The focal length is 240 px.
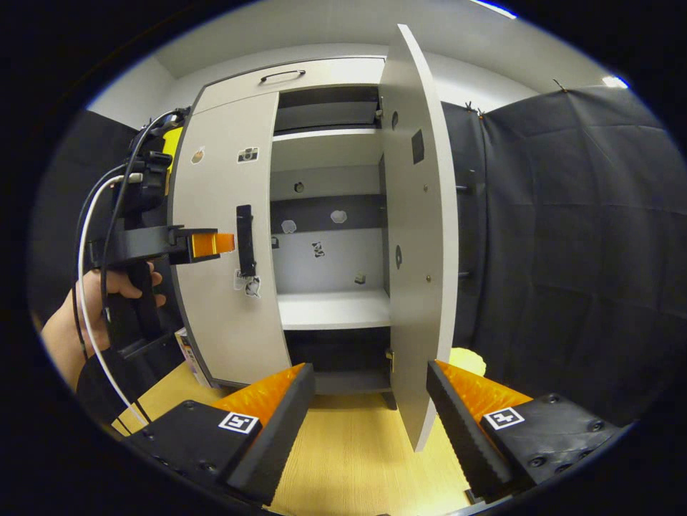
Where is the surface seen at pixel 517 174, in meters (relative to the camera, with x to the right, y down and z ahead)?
(0.794, -0.456, 0.776)

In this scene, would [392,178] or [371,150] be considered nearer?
[392,178]

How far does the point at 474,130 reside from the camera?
0.89 meters

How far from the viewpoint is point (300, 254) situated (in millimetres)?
704

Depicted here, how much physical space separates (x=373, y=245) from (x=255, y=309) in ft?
1.35

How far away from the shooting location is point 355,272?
0.71 m

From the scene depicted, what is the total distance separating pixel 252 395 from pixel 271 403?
0.045 ft

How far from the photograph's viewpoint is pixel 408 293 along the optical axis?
0.975ft

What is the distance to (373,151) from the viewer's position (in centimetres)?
53.7

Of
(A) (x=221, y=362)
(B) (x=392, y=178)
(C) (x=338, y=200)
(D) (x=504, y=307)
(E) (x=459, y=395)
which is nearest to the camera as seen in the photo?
(E) (x=459, y=395)

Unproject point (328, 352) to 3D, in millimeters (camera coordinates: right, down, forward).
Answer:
(-51, 325, 648)

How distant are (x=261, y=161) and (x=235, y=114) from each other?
17.4 centimetres

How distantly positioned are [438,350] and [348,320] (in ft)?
0.92

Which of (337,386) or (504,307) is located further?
(504,307)

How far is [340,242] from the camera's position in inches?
27.41

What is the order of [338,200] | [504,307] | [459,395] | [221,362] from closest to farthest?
[459,395]
[221,362]
[338,200]
[504,307]

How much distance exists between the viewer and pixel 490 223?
0.93 meters

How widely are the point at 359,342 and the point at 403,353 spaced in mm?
397

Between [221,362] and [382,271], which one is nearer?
[221,362]

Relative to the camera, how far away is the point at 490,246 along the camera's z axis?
93.3 centimetres

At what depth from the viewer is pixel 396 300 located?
385mm

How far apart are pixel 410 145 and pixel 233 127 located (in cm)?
39.0

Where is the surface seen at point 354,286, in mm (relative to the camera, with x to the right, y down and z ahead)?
(34, 101, 712)
